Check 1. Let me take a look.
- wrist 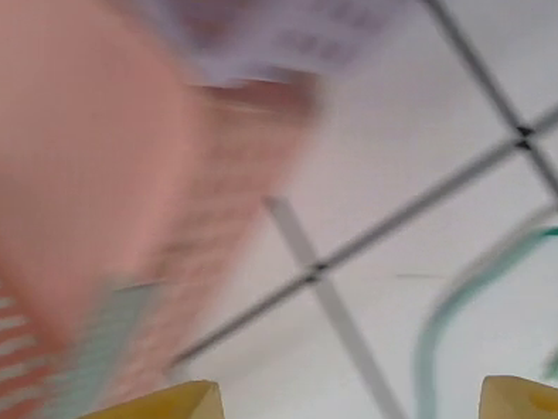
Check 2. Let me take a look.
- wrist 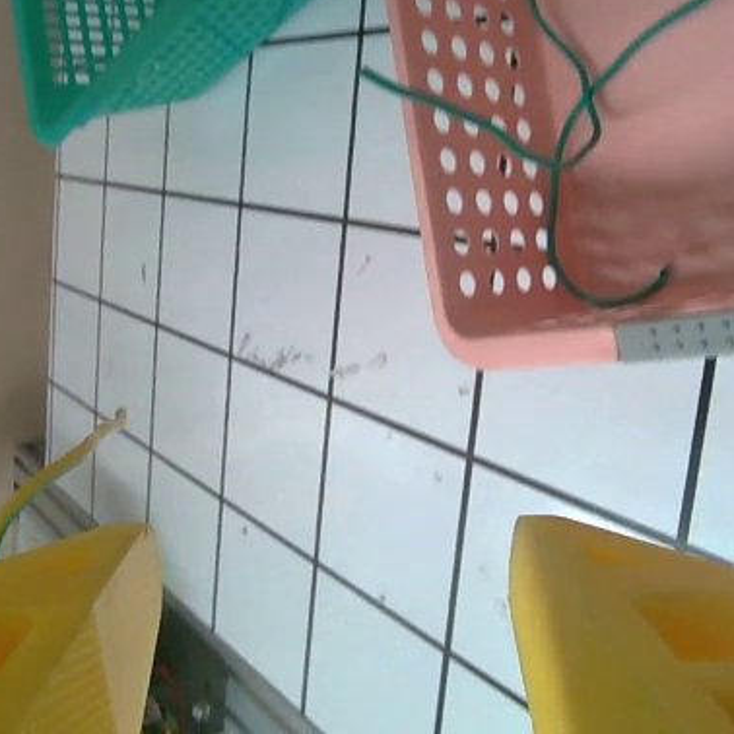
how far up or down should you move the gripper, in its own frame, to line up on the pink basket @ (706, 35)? Up by 2.8 centimetres.
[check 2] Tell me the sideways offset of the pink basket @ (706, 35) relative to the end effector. Right by 13.5 centimetres.
